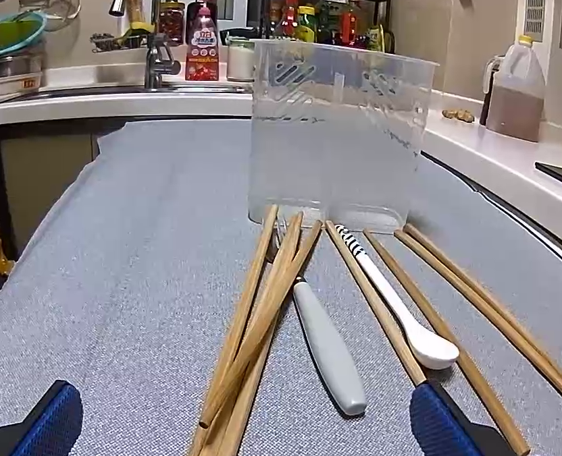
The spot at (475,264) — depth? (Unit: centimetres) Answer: 32.2
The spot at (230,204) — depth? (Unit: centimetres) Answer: 39.0
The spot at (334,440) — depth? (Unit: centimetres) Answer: 15.5
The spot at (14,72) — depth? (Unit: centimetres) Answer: 101.4
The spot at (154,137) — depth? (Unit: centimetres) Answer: 63.7
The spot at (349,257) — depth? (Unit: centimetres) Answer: 30.3
